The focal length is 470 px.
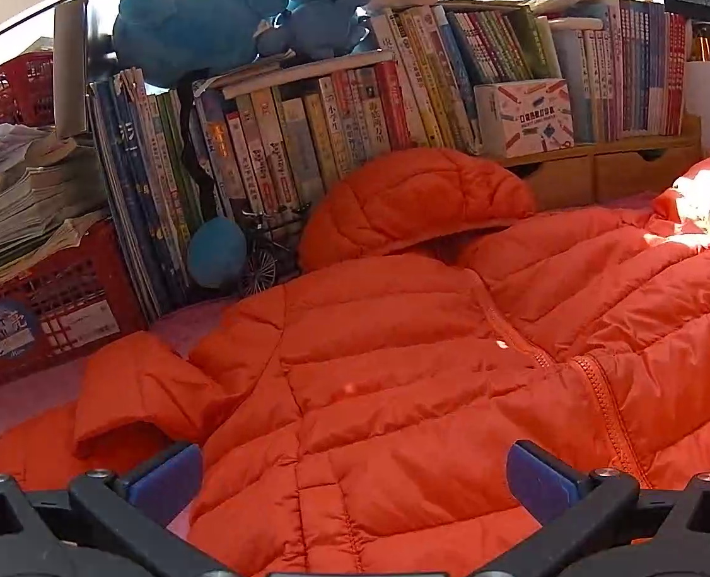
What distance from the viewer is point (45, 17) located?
51.9 cm

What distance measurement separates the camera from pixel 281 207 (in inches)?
21.29

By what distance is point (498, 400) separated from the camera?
245 mm

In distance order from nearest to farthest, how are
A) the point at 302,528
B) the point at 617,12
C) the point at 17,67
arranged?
1. the point at 302,528
2. the point at 17,67
3. the point at 617,12

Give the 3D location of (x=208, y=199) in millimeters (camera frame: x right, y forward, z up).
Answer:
(-157, 487, 98)

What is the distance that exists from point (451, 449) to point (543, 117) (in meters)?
0.471

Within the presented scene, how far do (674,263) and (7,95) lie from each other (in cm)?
65.8

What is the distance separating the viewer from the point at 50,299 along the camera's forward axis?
1.499ft

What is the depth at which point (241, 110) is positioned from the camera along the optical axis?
496 millimetres

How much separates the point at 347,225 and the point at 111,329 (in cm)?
29.3

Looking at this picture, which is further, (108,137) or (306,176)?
(306,176)

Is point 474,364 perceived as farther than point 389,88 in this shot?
No

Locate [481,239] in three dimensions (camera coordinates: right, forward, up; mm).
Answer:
(119, 435, 47)

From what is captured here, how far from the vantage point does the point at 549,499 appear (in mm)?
102

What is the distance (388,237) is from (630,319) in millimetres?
230

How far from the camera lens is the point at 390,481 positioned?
0.213 meters

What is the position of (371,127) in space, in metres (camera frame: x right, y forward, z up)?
(0.019, 0.538, 0.192)

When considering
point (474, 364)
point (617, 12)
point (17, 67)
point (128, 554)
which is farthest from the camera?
point (617, 12)

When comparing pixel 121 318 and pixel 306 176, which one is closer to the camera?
pixel 121 318

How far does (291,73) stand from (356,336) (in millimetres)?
322

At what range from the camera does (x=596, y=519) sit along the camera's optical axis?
69 millimetres

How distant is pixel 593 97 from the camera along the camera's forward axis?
555mm

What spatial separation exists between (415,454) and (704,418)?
162 millimetres
